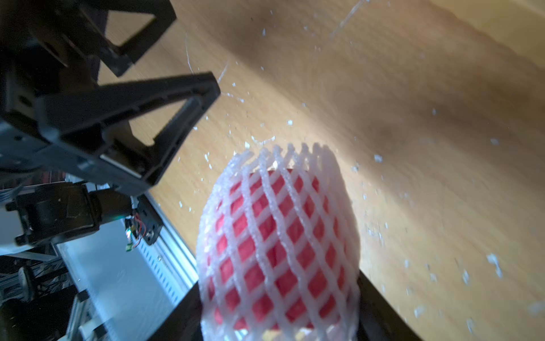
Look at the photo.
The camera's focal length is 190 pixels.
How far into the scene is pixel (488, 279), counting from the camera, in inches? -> 6.5 in.
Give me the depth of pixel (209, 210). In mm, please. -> 76 mm.
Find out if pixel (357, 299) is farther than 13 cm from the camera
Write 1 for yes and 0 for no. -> 0
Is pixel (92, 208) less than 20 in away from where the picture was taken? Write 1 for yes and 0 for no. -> 1
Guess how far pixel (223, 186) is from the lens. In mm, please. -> 79 mm.
